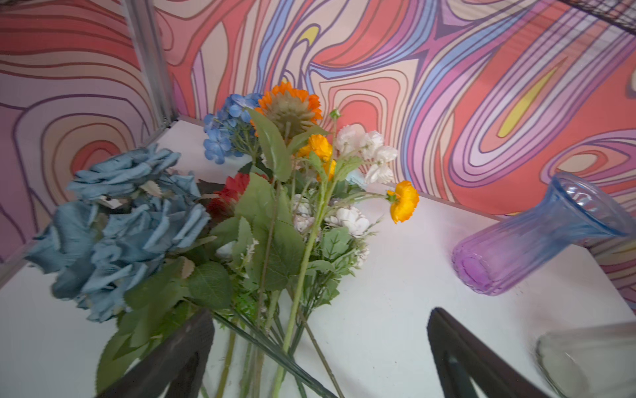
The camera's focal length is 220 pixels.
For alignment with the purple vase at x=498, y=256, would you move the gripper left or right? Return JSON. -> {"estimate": "right"}
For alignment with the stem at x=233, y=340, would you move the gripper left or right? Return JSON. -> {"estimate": "left"}
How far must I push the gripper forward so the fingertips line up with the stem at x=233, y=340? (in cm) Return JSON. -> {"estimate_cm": 11.8}
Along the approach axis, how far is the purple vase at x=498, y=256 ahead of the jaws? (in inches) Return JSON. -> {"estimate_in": 9.0}
